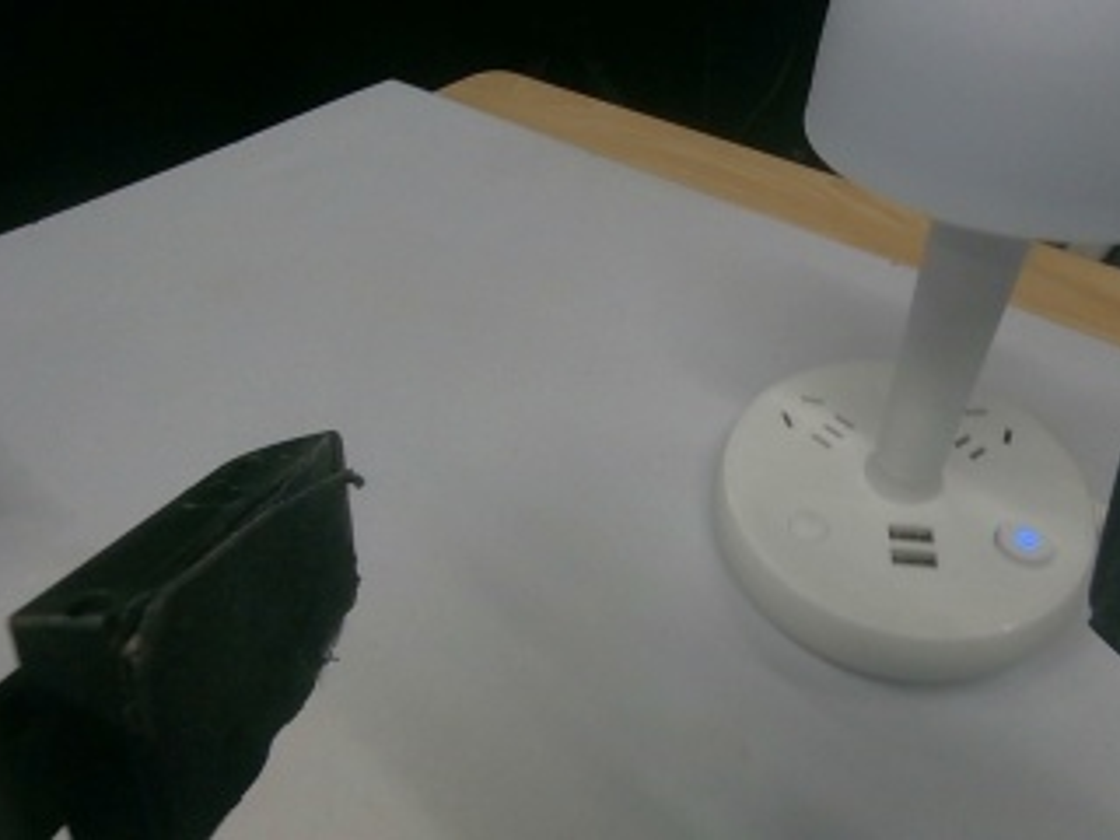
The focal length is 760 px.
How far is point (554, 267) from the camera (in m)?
0.383
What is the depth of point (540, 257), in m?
0.390
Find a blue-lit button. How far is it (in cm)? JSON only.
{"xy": [1023, 540], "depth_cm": 22.3}
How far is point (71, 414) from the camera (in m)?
0.312
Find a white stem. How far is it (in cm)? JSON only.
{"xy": [971, 260], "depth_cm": 17.8}
